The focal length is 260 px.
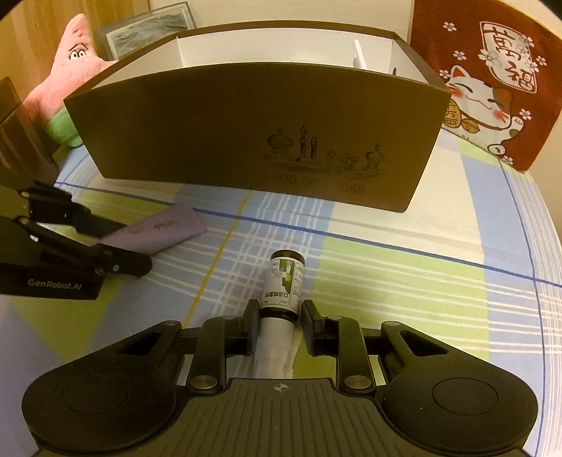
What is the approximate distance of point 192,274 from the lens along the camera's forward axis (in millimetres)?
187

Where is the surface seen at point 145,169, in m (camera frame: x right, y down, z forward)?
(-0.137, -0.074, 0.236)

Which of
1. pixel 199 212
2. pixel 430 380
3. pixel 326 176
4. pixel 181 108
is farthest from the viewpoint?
pixel 199 212

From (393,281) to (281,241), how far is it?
0.295 feet

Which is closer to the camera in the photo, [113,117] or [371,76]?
[371,76]

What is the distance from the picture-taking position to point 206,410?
0.05 metres

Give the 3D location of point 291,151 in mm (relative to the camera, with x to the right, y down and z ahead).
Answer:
(8, -67, 186)

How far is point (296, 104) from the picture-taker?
15.1 cm

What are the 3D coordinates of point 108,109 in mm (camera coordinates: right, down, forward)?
(-152, -118, 174)

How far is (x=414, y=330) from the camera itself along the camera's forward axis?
82 mm

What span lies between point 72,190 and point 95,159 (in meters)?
0.07

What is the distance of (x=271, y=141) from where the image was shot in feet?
0.60

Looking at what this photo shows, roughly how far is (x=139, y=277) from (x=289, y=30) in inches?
14.16

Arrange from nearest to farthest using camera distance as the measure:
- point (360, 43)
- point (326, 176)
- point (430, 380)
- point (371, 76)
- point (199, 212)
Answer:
point (430, 380)
point (371, 76)
point (326, 176)
point (199, 212)
point (360, 43)

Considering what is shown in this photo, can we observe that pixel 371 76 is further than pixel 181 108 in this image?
No

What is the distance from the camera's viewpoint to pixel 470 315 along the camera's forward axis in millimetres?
155

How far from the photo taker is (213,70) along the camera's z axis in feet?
0.45

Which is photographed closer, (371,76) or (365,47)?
(371,76)

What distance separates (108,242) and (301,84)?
18.1 centimetres

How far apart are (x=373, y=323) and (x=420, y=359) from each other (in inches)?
4.03

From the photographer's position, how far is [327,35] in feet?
0.90

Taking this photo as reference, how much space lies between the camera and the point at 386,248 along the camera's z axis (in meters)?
0.19

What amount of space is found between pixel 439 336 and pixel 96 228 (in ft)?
0.90
